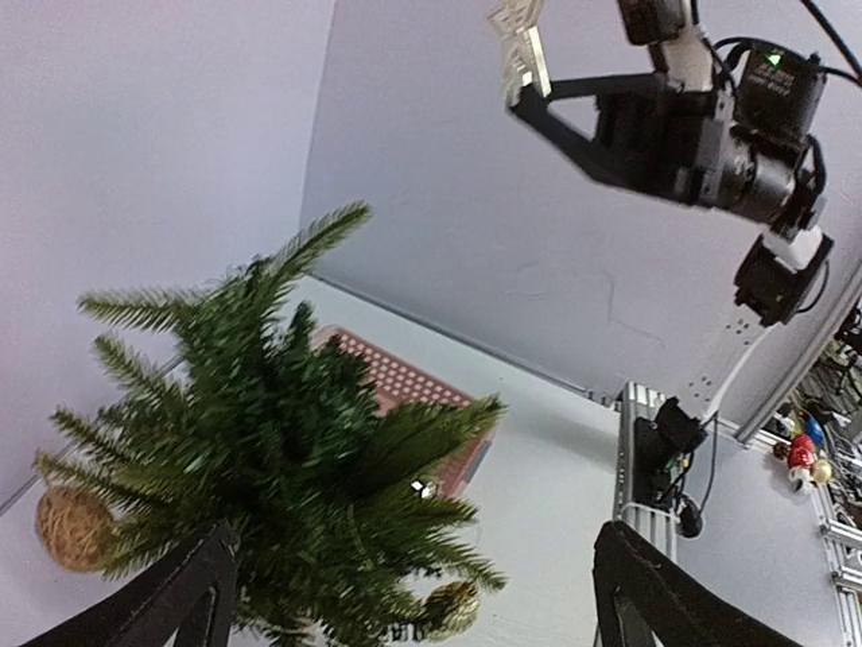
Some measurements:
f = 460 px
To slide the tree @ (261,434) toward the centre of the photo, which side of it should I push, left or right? left
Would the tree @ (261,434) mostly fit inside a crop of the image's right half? no
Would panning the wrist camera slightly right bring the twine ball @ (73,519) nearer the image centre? no
